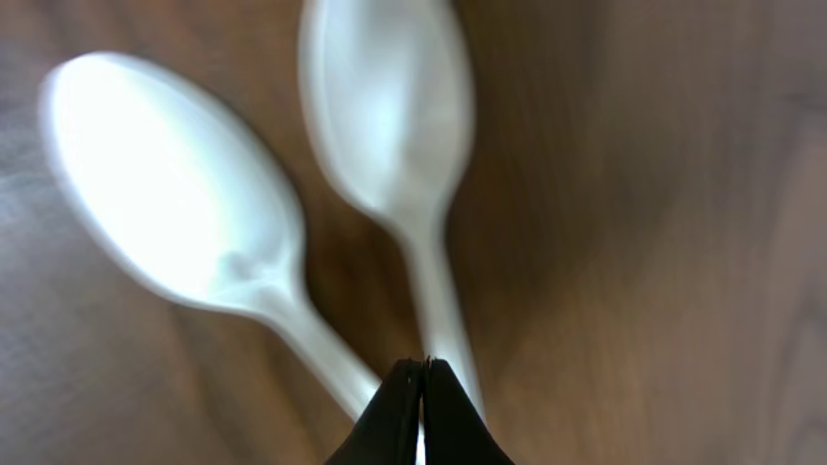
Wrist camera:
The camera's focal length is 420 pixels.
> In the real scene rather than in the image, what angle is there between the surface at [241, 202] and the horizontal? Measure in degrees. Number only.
8
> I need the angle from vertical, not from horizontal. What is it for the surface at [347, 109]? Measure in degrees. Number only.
80
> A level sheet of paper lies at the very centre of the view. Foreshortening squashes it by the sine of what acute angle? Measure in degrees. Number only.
64
